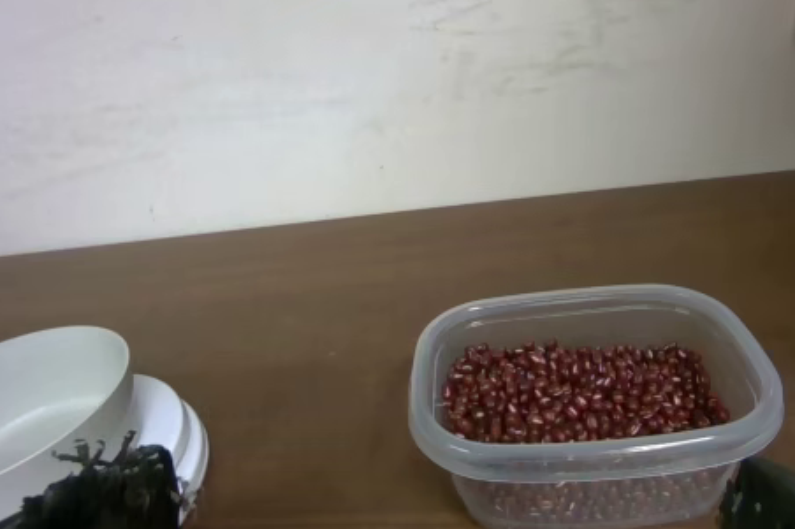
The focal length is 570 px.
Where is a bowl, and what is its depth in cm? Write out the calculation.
Pixel: (614, 484)
Opposite edges: (411, 425), (782, 393)
Size in the image = sqrt((782 - 411)**2 + (425 - 393)**2) = 372 px
Physical size ~ 15.6 cm
Distance from the camera = focal length * physical size / size in the image = 570 * 15.6 / 372 = 23.9 cm
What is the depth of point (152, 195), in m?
0.618
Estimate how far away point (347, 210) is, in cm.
62.9
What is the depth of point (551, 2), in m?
0.532
